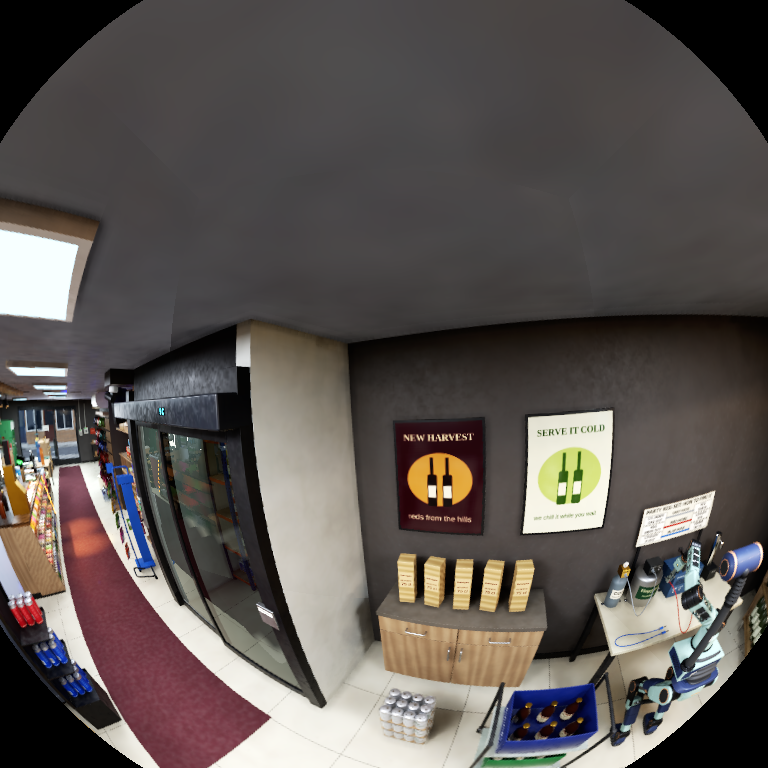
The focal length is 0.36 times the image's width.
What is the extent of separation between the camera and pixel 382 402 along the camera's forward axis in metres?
1.633

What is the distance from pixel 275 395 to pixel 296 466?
353 mm

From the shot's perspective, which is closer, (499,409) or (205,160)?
(205,160)

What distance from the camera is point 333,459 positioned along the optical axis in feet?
4.888

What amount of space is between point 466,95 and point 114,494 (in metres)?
6.940

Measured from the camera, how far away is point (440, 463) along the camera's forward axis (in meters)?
1.469

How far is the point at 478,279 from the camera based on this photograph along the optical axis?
0.778m

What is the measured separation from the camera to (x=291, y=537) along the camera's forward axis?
109.3 centimetres

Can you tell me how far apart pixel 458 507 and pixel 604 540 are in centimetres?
98.1

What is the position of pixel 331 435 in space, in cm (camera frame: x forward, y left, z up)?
(149.5, 29.4, -28.9)

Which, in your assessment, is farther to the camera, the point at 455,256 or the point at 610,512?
the point at 610,512

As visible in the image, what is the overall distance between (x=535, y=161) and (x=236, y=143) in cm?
43.2

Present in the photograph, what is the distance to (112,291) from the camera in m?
0.484

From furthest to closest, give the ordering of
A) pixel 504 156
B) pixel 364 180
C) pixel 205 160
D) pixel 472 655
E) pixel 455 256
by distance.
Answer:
1. pixel 472 655
2. pixel 455 256
3. pixel 364 180
4. pixel 504 156
5. pixel 205 160

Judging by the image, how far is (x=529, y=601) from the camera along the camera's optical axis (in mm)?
1104

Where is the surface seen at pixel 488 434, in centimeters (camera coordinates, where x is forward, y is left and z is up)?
(138.5, -56.4, -27.3)

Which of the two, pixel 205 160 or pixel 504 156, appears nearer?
pixel 205 160

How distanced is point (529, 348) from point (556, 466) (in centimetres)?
65.1

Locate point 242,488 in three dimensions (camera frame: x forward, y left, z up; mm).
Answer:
(931, 562, -415)

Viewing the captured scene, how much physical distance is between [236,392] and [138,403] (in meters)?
1.099

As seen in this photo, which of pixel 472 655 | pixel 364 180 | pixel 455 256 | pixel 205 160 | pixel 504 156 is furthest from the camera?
pixel 472 655

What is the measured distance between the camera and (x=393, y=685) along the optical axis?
111.2cm

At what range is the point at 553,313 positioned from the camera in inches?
44.66
